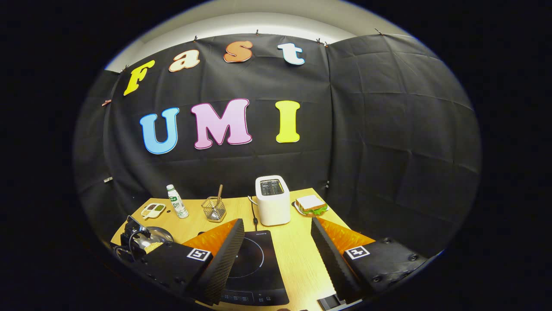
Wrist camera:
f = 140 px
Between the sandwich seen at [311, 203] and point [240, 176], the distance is 0.511 meters.
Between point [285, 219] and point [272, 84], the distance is 0.890 meters.
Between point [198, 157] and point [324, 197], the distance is 1.028 meters.
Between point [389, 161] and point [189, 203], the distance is 1.215 meters.
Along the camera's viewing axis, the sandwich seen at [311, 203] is 0.554 meters out.
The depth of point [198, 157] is 0.785 meters.
